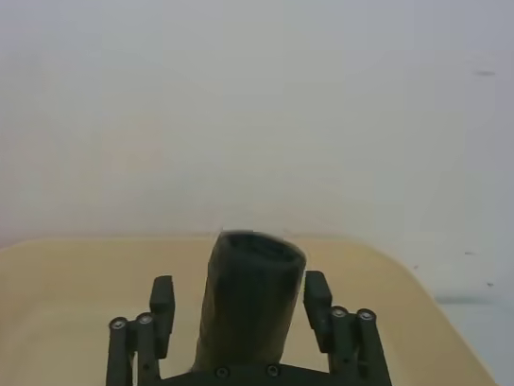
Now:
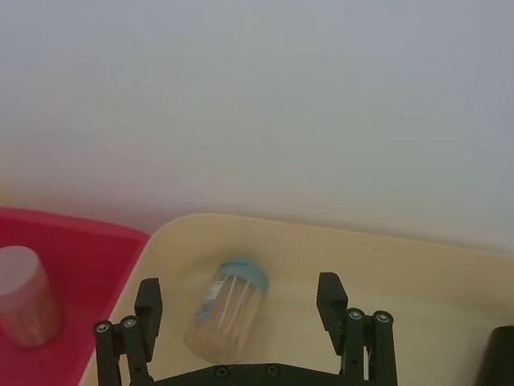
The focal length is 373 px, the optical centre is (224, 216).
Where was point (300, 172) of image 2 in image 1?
[129, 180]
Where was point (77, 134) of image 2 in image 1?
out of view
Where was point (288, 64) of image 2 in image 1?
[89, 68]
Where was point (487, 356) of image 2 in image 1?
hidden
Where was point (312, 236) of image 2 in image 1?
[152, 244]
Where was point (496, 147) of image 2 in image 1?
[293, 134]
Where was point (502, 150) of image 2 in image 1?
[298, 137]
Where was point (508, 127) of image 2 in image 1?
[296, 114]
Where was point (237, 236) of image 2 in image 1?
[76, 256]
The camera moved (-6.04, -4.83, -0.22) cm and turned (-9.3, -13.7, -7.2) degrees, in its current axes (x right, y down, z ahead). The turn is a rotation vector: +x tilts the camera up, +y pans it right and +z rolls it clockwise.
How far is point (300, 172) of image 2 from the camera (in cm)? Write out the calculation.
In image 1: (129, 180)
Lens distortion: small
With the camera's turn undone = (129, 180) rotated by (9.3, 13.7, 7.2) degrees = (228, 113)
Shift in x = 228 − 300 = -72 px
Pixels from centre = 228 − 224 = 4 px
Depth = (focal length × move right − pixels from centre × move ahead) / shift = (373 × (-6.04) − 4 × (-0.22)) / (-72) = (-2252.92 − (-0.88)) / (-72) = -2252.04 / (-72) = 31.3 cm
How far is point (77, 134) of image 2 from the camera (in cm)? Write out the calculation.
In image 1: out of view, so can't triangulate
Depth ≈ 33.4 cm
